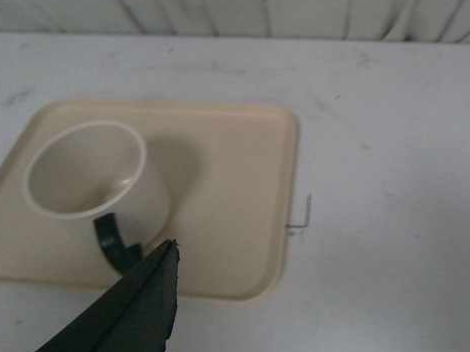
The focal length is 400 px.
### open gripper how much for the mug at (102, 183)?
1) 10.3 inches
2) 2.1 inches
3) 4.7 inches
3

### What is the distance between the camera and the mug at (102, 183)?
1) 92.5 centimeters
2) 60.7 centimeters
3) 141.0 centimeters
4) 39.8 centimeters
4

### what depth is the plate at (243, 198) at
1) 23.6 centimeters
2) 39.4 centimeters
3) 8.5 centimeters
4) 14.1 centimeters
2

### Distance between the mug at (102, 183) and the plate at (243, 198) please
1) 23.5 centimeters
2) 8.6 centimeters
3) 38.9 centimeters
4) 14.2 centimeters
4

